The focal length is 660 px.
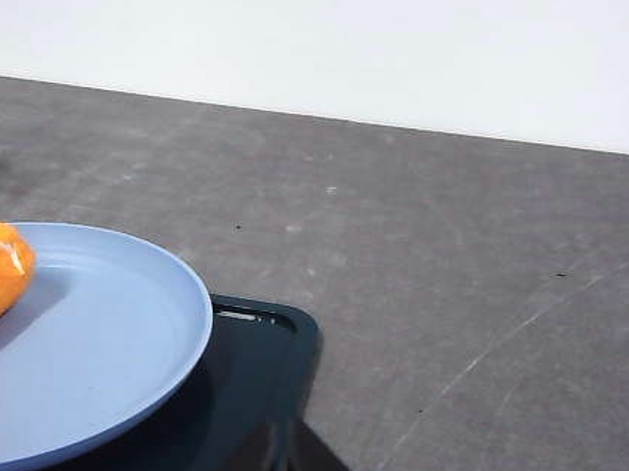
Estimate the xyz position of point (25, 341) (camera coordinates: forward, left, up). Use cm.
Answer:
(32.5, 14.5, -5.3)

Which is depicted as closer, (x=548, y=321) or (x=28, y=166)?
(x=548, y=321)

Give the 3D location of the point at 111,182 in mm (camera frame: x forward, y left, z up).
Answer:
(531, 163, 43)

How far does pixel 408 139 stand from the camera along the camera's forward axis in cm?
68.7

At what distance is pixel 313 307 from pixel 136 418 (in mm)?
156

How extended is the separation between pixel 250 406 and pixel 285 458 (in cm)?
6.0

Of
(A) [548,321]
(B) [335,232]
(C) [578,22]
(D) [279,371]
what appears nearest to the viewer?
(D) [279,371]

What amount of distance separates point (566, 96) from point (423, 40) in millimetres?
150

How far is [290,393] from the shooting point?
1.039 feet

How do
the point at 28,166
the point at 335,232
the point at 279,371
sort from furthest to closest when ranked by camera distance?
1. the point at 28,166
2. the point at 335,232
3. the point at 279,371

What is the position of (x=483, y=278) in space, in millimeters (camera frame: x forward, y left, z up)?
(445, -111, -29)

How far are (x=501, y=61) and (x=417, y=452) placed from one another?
48.3 centimetres

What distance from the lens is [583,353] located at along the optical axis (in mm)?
376

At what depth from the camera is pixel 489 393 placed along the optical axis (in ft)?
1.107

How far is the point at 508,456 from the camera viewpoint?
29.8cm

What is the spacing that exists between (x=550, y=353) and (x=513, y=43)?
38.9 cm

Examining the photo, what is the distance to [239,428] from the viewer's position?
29.3 cm

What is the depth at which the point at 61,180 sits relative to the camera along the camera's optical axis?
526mm

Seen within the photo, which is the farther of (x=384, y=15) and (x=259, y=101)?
(x=259, y=101)

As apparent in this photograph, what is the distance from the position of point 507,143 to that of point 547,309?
1.057 feet

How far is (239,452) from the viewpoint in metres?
0.101

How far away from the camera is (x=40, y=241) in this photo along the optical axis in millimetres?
386

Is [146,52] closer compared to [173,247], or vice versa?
[173,247]
